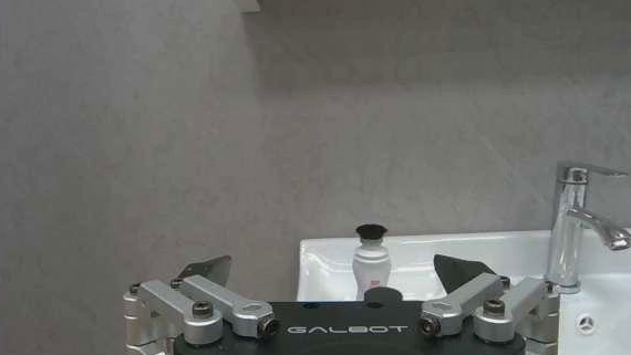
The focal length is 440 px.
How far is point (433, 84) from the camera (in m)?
0.674
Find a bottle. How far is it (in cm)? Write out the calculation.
Pixel: (372, 263)
Edge pixels: (353, 260), (390, 260)
Size in pixels = 390 - 353 = 37 px
Actual size ≈ 4.0 cm
Distance from the camera = focal length × actual size / size in pixels = 440 × 4.0 / 37 = 47.6 cm
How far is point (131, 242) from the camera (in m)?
0.717
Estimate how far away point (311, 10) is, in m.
0.660
